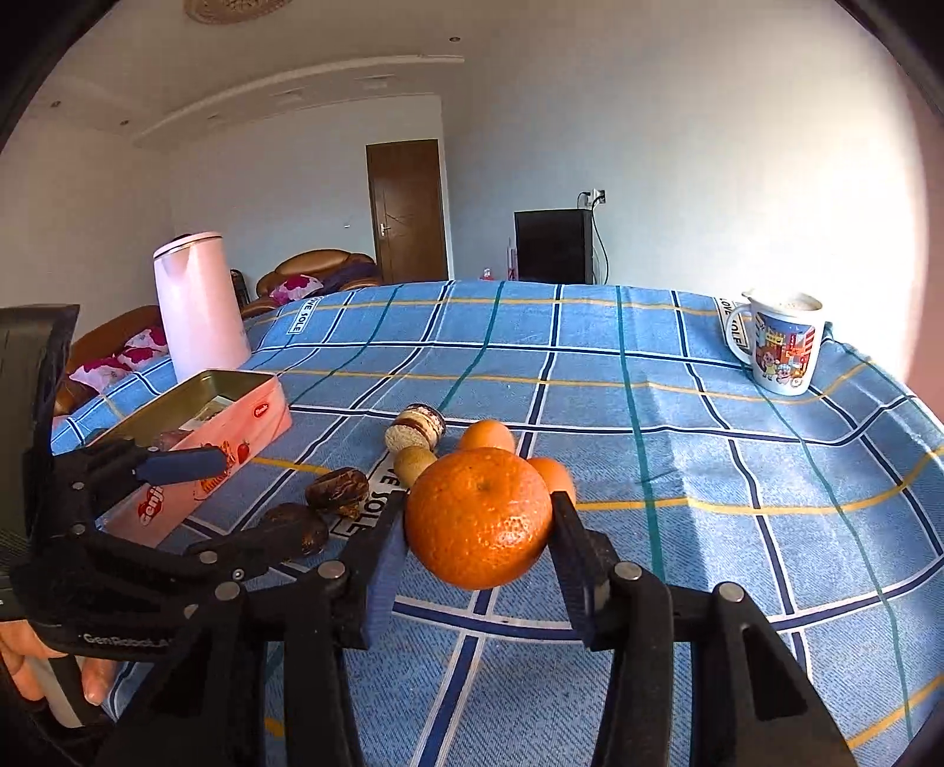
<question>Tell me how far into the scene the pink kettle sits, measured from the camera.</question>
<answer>15.1 in.</answer>
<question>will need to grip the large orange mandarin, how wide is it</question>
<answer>1.7 in.</answer>
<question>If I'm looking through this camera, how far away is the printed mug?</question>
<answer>10.0 in.</answer>
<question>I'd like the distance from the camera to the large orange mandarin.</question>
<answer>3.7 in.</answer>
